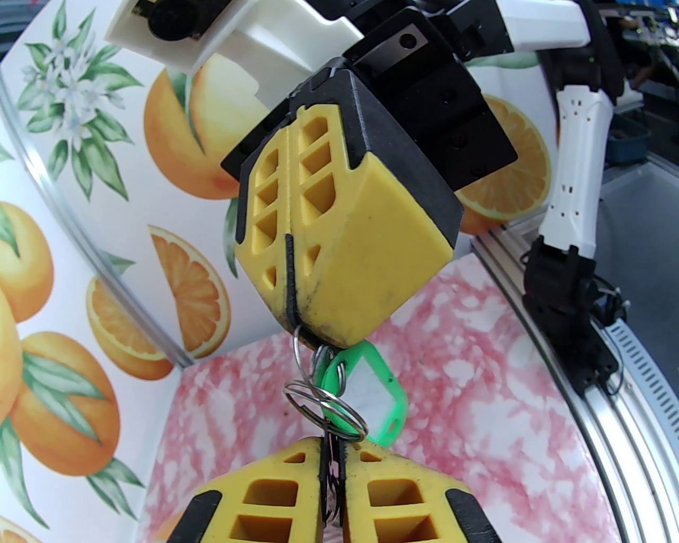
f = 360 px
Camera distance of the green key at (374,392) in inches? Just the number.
3.5
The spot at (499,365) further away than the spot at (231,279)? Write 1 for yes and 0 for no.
0
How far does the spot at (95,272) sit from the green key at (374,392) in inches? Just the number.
30.8
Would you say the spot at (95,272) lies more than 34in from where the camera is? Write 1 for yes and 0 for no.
0
